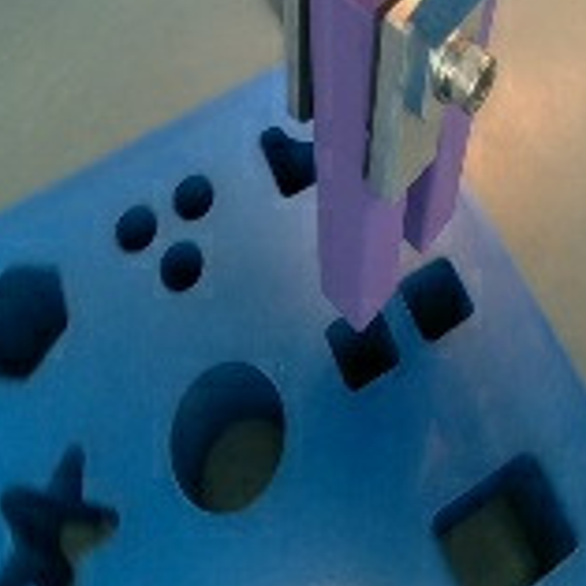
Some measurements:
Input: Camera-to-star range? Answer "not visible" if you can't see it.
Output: Depth: 25.0 centimetres.
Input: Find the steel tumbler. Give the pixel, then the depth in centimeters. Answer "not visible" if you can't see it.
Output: not visible
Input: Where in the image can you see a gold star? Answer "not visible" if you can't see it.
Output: not visible
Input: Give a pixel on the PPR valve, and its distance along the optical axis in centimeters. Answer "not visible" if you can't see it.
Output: not visible
